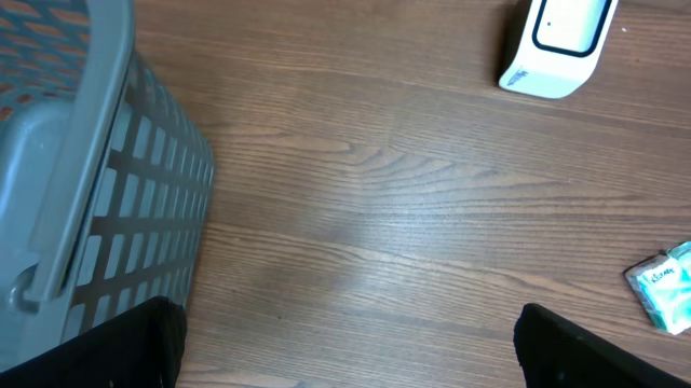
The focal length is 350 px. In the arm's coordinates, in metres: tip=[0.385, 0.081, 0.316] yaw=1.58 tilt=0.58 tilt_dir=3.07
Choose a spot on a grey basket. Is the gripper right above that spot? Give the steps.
Grey basket: at (87, 147)
Going straight down, the gripper lands at: (333, 256)
Gap right in the picture ≈ -0.100 m
Gap up in the picture ≈ 0.056 m
Picture right, in the arm's axes = (cos(yaw), sin(yaw)) = (cos(1.58), sin(1.58)) = (-0.009, 1.000)
Picture up, in the arm's axes = (-sin(yaw), cos(yaw)) = (-1.000, -0.009)
Move = gap right × picture right + gap up × picture up = -0.100 × (-0.009, 1.000) + 0.056 × (-1.000, -0.009) = (-0.055, -0.101) m
Goal = tip + move = (0.385, 0.081) + (-0.055, -0.101) = (0.330, -0.020) m
Length of the move = √((-0.055)² + (-0.101)²) = 0.115 m
Lined up (within 0.02 m)? 0.115 ≥ 0.02, so no
